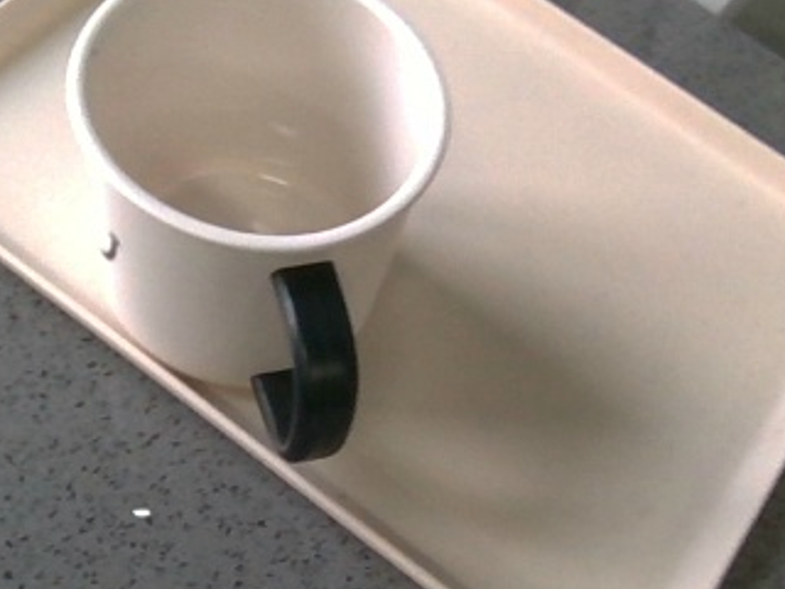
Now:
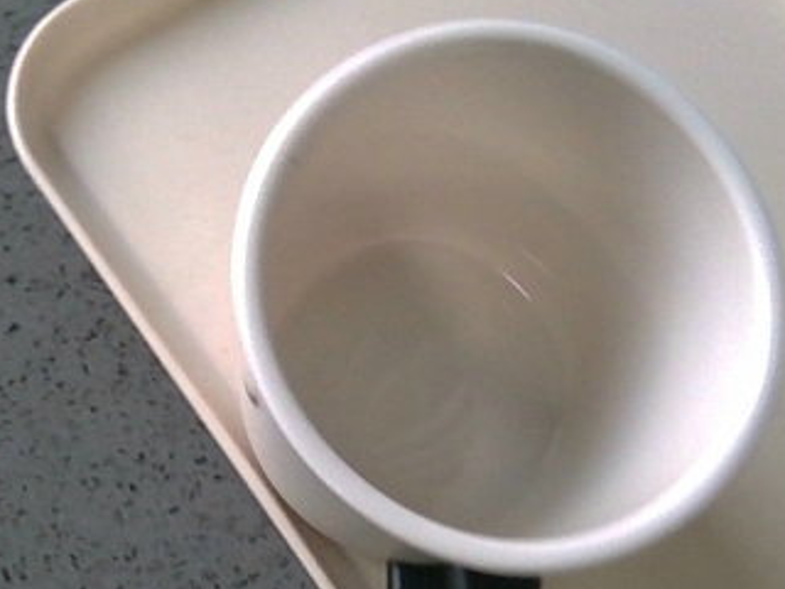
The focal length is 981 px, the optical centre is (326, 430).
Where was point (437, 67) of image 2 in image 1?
out of view
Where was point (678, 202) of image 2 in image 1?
[363, 48]
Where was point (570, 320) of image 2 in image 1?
[339, 197]
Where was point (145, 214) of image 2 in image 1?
[3, 206]
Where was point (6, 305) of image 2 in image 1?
out of view
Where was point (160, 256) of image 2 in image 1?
[22, 231]
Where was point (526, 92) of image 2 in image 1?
[243, 6]
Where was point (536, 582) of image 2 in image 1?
[336, 279]
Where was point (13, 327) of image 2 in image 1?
out of view
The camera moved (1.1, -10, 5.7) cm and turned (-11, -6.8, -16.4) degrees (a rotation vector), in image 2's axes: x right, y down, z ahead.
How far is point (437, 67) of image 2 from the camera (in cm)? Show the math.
Same point in image 1: out of view, so can't triangulate
Depth ≈ 17.5 cm
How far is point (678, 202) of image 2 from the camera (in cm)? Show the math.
Same point in image 1: (363, 48)
Lens distortion: small
Corrected for the turn = (363, 48) rotated by (11, 6.8, 16.4) degrees = (638, -149)
Parallax in y = -149 - 202 = -351 px
Pixels from centre = -149 - 430 = -579 px
Depth = (focal length × move down - pixels from centre × move ahead) / parallax = (981 × (-10) - (-579) × 5.7) / (-351) = (-9810 - (-3300.3)) / (-351) = -6509.7 / (-351) = 18.5 cm
